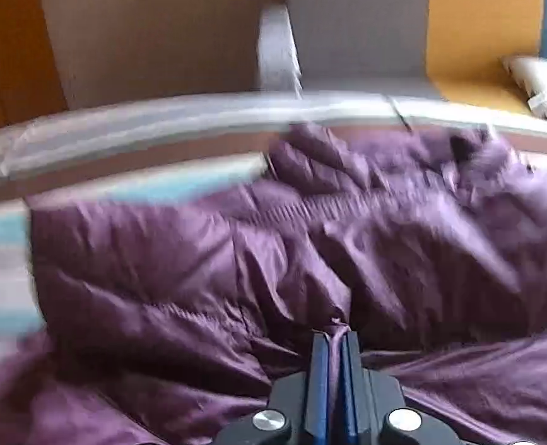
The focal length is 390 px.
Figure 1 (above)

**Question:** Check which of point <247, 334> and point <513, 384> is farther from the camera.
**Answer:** point <247, 334>

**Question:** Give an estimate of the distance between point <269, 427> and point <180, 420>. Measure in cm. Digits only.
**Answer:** 7.0

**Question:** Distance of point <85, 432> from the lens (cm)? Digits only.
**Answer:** 12.1

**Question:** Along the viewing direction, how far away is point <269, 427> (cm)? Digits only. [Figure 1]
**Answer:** 7.3

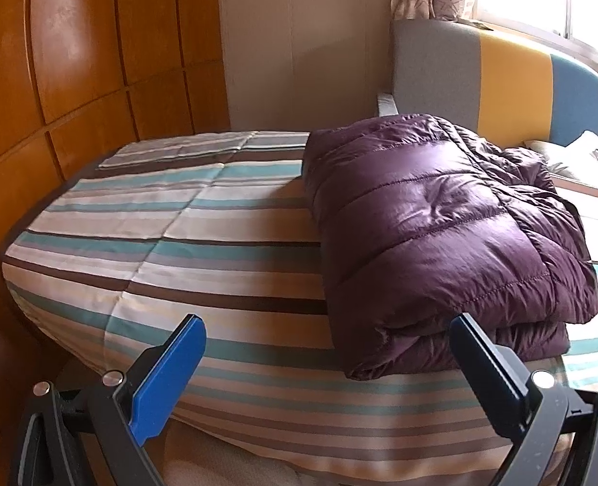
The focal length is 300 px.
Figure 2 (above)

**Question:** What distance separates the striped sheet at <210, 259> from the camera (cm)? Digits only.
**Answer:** 32.2

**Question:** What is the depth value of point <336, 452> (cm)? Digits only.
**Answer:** 16.7

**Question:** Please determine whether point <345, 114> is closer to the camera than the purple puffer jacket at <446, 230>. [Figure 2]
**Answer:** no

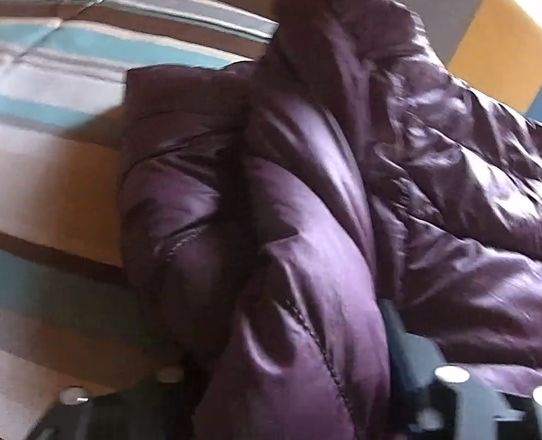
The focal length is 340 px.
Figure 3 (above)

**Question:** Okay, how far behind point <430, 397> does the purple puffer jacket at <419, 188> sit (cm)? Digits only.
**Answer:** 7.6

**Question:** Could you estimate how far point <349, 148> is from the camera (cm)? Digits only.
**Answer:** 13.1

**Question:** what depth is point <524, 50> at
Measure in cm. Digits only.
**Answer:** 80.3

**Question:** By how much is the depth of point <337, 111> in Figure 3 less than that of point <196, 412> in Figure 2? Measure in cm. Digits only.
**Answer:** 6.2

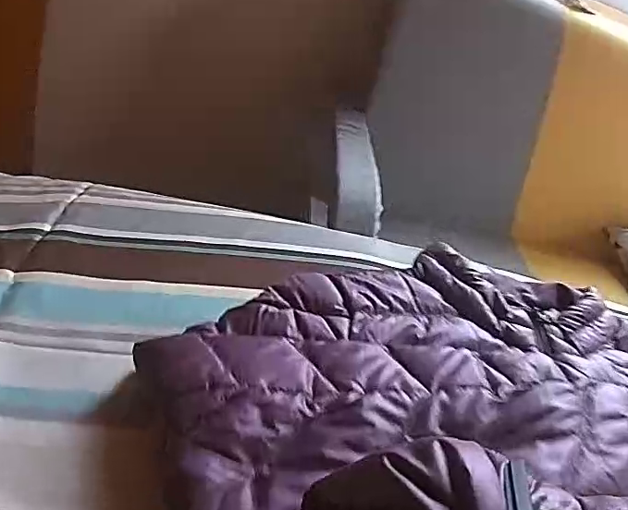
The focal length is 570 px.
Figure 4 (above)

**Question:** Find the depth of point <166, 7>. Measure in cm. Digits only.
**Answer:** 137.0

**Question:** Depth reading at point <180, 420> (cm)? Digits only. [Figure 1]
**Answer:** 12.7

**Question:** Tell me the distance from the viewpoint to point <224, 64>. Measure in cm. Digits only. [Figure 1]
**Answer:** 130.9

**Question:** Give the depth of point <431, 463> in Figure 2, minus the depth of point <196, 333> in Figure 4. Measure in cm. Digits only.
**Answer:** -18.3

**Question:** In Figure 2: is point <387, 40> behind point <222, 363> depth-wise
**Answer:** yes

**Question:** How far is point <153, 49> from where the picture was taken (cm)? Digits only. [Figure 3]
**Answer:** 23.7

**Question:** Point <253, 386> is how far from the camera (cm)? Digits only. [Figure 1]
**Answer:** 13.5

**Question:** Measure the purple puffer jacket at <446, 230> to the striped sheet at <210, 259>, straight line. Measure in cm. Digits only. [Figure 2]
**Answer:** 24.5

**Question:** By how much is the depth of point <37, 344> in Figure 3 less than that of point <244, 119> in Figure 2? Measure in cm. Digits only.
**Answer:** 154.5

